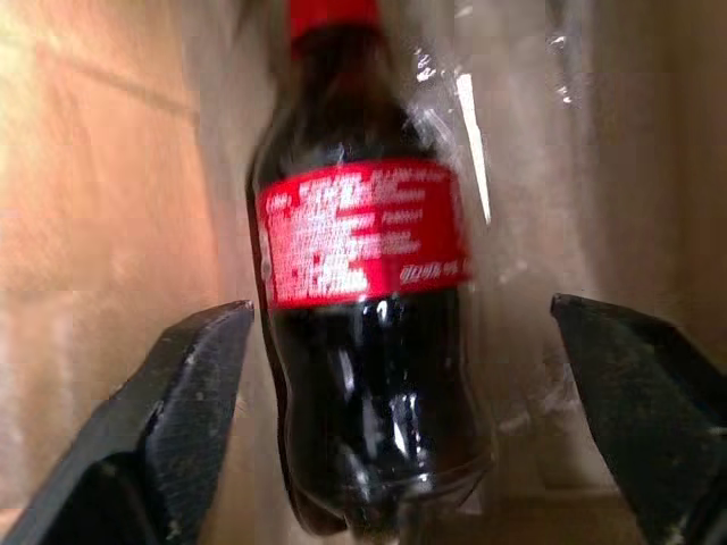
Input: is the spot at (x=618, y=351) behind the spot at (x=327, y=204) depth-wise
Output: no
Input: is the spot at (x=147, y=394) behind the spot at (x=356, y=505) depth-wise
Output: no
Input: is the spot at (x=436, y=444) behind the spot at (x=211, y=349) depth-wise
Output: yes
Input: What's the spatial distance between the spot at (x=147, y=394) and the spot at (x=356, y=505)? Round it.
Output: 6cm
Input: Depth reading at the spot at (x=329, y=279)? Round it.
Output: 11cm
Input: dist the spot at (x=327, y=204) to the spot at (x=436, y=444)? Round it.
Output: 6cm
